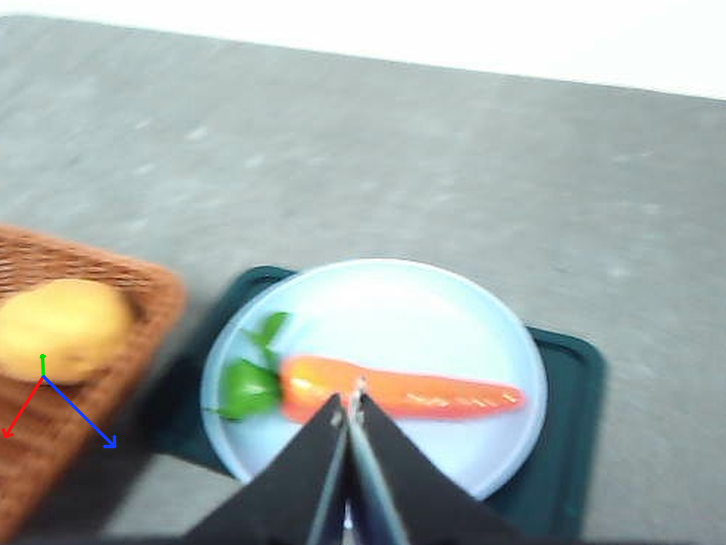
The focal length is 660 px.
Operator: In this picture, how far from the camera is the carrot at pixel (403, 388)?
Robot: Approximately 0.38m.
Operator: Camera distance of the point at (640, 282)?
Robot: Approximately 0.49m.
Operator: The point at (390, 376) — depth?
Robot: Approximately 0.39m.
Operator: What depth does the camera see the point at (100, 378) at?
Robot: Approximately 0.36m.
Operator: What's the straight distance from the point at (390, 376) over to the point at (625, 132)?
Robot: Approximately 0.38m.
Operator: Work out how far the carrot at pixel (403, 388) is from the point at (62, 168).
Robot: Approximately 0.43m.
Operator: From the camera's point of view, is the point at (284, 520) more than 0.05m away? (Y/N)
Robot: Y.
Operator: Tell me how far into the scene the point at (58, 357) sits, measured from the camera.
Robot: Approximately 0.39m.
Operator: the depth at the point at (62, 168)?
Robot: Approximately 0.63m.
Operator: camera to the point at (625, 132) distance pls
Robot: Approximately 0.63m.
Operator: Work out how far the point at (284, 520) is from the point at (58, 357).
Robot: Approximately 0.35m.
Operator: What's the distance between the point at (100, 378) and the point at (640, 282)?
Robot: Approximately 0.37m.
